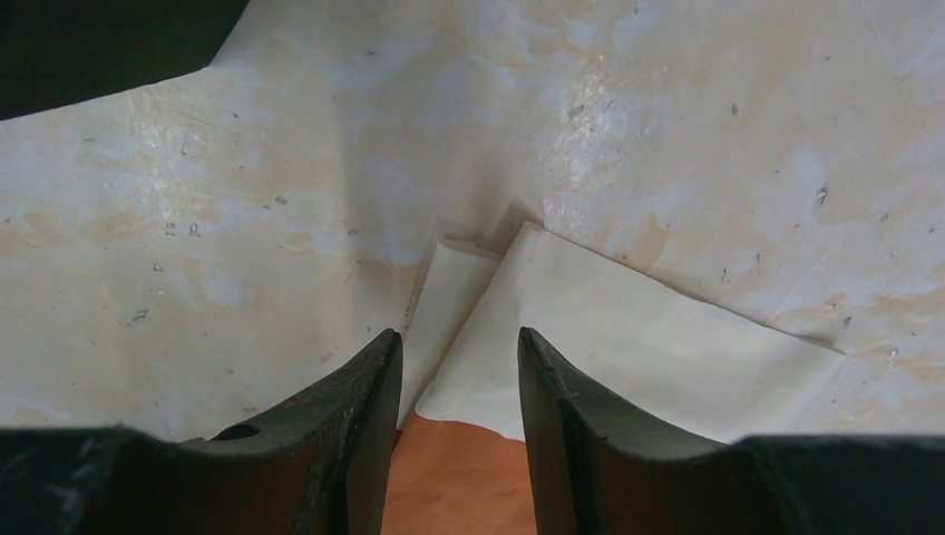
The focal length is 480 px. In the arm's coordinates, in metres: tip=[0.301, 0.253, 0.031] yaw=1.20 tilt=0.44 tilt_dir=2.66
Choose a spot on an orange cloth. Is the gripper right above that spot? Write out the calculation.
Orange cloth: at (457, 484)
Spot straight below the gripper: (458, 313)
Error right in the picture ≈ 0.000 m
Error up in the picture ≈ -0.077 m
Picture right, in the arm's axes = (cos(yaw), sin(yaw)) = (cos(1.20), sin(1.20)) = (0.362, 0.932)
Picture up, in the arm's axes = (-sin(yaw), cos(yaw)) = (-0.932, 0.362)
Move = error right × picture right + error up × picture up = 0.000 × (0.362, 0.932) + (-0.077) × (-0.932, 0.362) = (0.072, -0.028) m
Target = tip + move = (0.301, 0.253) + (0.072, -0.028) = (0.373, 0.225) m
Length of the move = √(0.072² + (-0.028)²) = 0.077 m
Lined up (within 0.02 m)? 0.077 ≥ 0.02, so no
